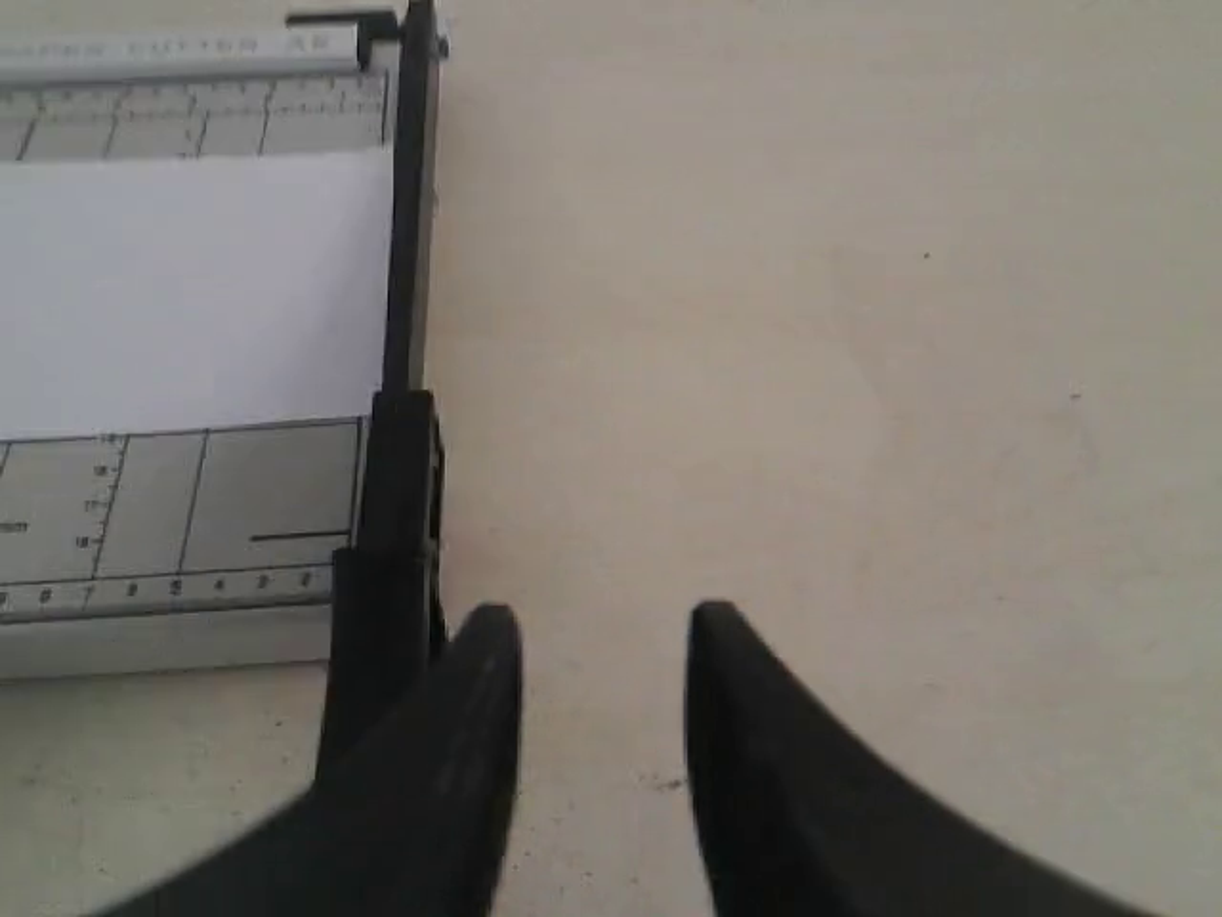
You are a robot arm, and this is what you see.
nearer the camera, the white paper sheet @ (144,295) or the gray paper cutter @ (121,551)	the gray paper cutter
